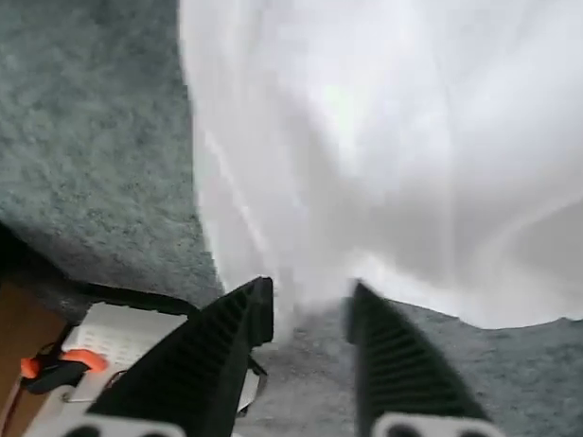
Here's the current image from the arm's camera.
Is the crumpled white shirt located at column 388, row 135 more in the foreground than pixel column 545, row 300? Reply YES or NO. -> YES
What's the range from the camera to pixel column 53, row 73? Answer in millimeters. Digits only. -> 134
How far from the camera would you say the grey counter located at column 76, row 135 is? Answer in millimeters. Digits only. -> 149
Give me the range from the camera to pixel column 512, row 228. Answer in millimeters. Digits only. -> 134
